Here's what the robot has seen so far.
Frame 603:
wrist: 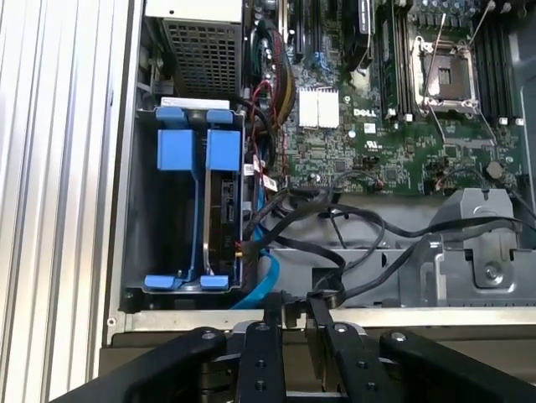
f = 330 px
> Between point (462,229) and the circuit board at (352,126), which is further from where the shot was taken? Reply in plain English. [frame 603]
Out of the circuit board at (352,126) and point (462,229), the one further from the camera is the circuit board at (352,126).
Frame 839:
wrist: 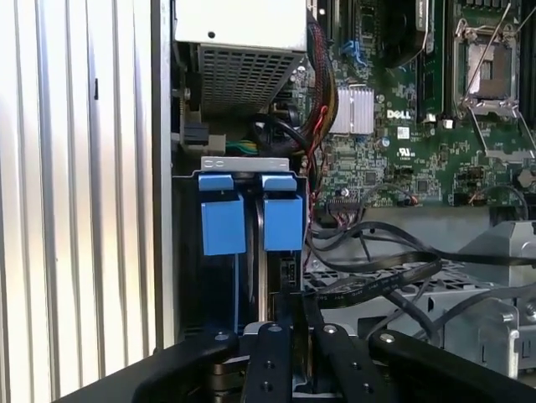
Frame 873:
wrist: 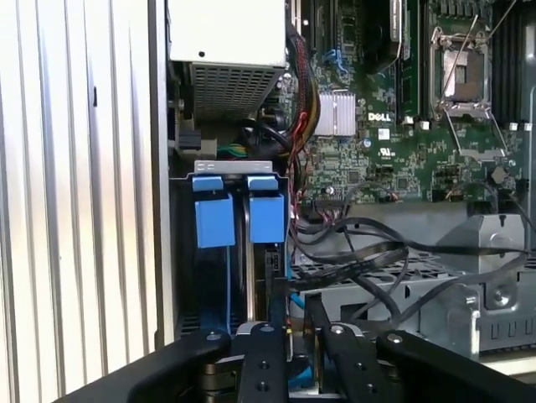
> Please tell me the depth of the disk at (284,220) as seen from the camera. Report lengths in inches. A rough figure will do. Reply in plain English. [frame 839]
In camera coordinates, the disk at (284,220) has a depth of 7 inches.
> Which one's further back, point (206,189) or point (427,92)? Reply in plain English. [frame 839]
Of point (206,189) and point (427,92), the camera is farther from point (427,92).
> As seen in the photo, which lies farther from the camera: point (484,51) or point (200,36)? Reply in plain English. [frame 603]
For point (484,51) versus point (200,36), the deeper object is point (484,51).
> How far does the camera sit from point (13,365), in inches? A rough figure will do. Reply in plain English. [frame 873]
Point (13,365) sits 12 inches from the camera.
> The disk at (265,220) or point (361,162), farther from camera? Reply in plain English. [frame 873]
Given the disk at (265,220) and point (361,162), the farther one from the lens is point (361,162).
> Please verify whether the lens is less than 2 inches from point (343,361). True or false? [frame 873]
False
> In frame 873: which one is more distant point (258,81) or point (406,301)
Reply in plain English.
Checking point (258,81) against point (406,301), the farther from the camera turns out to be point (406,301).
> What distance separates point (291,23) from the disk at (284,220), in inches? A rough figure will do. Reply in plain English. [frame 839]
The 3D distance between point (291,23) and the disk at (284,220) comes to 4 inches.
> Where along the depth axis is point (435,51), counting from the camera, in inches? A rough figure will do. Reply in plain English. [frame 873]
The z-distance from the camera to point (435,51) is 14 inches.
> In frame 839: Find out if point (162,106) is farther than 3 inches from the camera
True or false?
True
